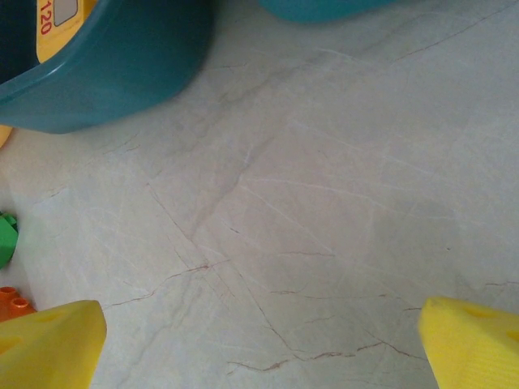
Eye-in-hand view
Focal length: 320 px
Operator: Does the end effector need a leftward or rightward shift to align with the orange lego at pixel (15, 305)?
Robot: Left, judging by the image.
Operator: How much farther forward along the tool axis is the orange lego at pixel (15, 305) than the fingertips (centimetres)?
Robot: Still 7.8 cm.
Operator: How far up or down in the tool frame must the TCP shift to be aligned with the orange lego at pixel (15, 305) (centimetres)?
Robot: Move the gripper 7.6 cm down.
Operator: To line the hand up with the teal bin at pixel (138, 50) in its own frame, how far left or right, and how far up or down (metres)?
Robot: Move the gripper 0.049 m to the left and 0.069 m up.
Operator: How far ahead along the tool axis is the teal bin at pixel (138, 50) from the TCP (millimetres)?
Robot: Estimated 71 mm.
